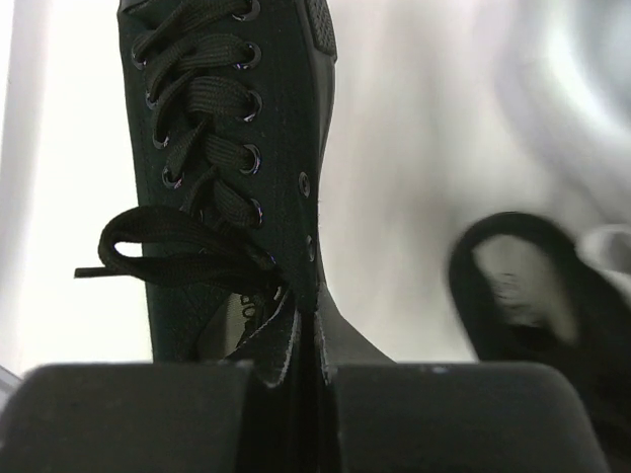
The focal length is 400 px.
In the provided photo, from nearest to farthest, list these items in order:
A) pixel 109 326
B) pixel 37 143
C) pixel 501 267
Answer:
pixel 501 267, pixel 109 326, pixel 37 143

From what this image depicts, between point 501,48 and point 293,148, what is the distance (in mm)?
160

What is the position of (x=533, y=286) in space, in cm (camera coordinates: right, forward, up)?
(10.6, 19.2, -2.4)

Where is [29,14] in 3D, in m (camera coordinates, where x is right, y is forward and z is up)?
(-0.271, 0.372, 0.210)

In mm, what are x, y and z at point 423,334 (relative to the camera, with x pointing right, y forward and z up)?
(63, 230, -57)

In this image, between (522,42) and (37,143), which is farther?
(37,143)

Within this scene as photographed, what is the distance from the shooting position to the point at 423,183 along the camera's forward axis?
23.0 centimetres

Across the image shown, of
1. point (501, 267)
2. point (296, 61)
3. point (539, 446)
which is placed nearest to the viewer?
point (539, 446)

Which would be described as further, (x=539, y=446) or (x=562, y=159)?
(x=562, y=159)

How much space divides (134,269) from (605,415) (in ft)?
0.566

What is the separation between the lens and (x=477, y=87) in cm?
21.9

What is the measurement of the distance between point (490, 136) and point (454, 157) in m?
0.022

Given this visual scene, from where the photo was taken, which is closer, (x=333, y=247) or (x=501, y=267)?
(x=501, y=267)

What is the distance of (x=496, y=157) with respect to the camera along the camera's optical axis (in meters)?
0.215

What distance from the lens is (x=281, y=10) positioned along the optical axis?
0.123 m

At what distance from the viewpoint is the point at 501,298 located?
191 mm

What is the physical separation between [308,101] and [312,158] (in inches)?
0.68

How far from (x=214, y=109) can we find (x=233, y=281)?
0.188 ft

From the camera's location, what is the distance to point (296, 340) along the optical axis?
9.1 centimetres

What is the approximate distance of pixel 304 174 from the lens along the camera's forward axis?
122 millimetres

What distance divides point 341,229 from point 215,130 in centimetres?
13.1

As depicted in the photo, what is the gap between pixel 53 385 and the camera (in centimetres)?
3.3

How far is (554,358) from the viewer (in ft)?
0.518
